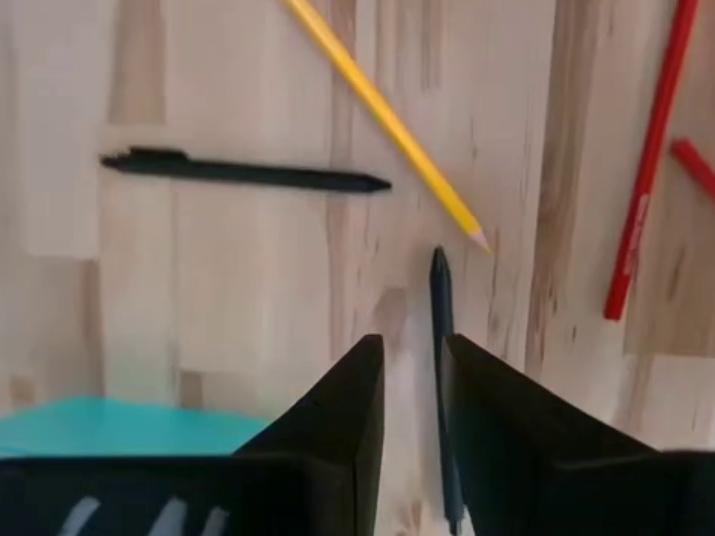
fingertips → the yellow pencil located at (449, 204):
128 mm
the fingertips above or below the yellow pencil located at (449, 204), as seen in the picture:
below
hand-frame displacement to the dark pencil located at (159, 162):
left by 117 mm, up by 21 mm, forward by 149 mm
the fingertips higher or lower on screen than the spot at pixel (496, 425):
higher
